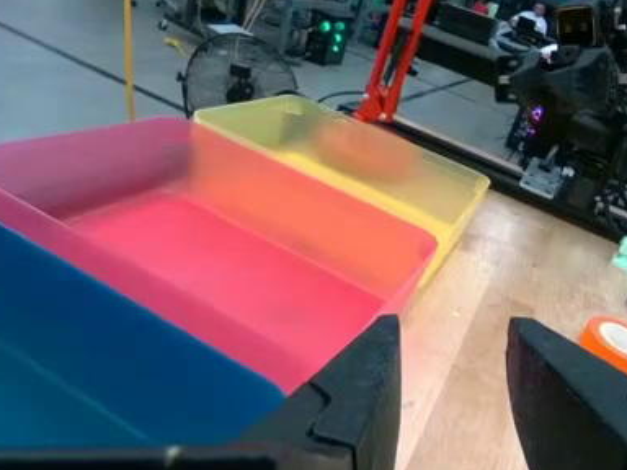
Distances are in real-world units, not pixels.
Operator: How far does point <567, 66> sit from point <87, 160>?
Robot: It's about 463 mm.
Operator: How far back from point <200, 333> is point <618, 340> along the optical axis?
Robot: I'd say 137 mm.
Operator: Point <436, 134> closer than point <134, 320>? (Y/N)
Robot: N
